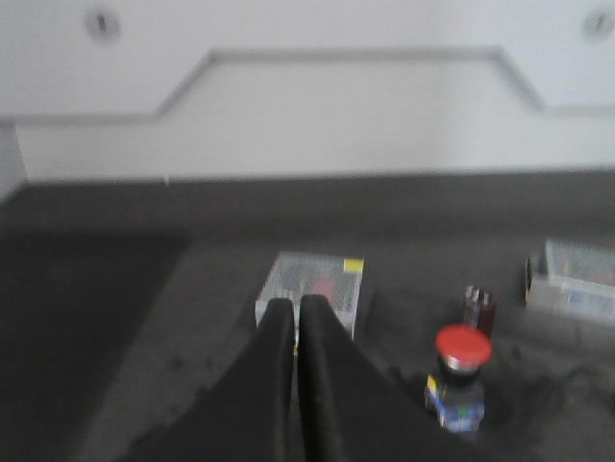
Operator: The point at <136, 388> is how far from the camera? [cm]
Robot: Approximately 42.1 cm.
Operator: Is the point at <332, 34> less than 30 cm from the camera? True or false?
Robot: false
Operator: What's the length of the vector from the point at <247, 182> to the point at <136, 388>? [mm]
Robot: Somewhere around 529 mm.
